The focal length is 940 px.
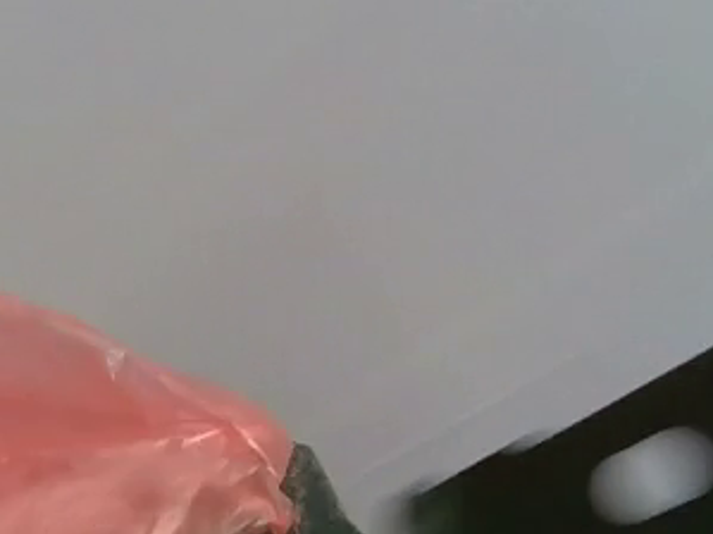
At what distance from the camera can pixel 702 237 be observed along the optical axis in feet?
1.520

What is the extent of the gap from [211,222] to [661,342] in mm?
253

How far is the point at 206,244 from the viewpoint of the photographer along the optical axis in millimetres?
542

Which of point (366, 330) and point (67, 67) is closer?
point (366, 330)

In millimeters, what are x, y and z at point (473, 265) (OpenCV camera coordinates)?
(60, 0, 497)

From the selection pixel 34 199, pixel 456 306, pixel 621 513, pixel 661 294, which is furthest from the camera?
pixel 34 199

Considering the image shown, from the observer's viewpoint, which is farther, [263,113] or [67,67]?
[67,67]

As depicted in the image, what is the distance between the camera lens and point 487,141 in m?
0.501

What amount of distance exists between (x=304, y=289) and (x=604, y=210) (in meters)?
0.163

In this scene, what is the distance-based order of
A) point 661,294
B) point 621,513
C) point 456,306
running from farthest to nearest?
point 456,306 → point 661,294 → point 621,513

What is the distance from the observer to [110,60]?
1.873ft

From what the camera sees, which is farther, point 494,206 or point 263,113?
point 263,113

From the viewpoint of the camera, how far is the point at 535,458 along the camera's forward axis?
285mm

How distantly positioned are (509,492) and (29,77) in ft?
1.430

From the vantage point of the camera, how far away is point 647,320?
46.8 cm

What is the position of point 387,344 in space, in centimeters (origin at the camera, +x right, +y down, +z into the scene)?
(1.6, 4.2, 50.7)

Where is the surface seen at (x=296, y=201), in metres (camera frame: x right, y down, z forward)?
(-0.034, -0.036, 0.529)

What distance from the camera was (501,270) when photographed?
49.3 cm

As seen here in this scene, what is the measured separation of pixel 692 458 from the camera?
0.268m

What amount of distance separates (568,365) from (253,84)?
0.771 ft

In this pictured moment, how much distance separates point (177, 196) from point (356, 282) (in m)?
0.121

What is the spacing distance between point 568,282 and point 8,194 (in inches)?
13.59

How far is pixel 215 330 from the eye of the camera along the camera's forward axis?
1.755ft
